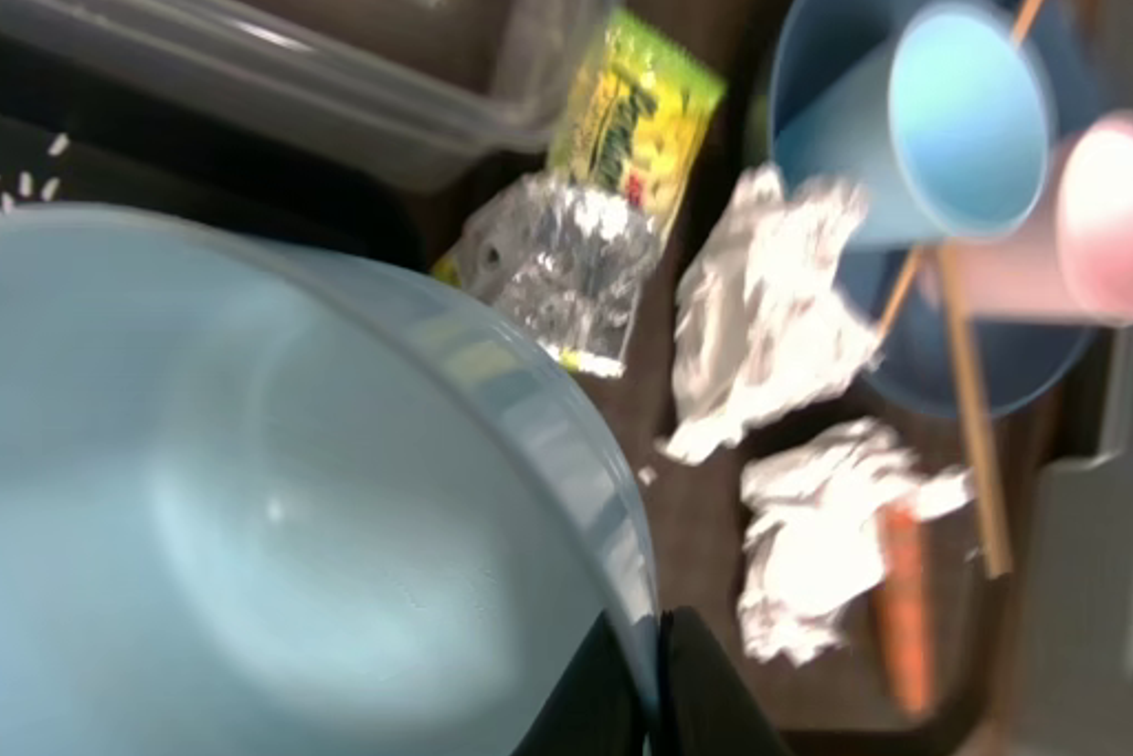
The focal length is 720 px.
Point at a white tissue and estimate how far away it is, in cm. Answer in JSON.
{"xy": [778, 343], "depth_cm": 22.6}
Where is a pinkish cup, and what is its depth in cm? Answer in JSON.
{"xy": [1083, 268], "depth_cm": 26.9}
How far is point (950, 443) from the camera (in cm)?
35.4
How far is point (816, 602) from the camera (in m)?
0.288
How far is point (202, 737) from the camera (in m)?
0.121
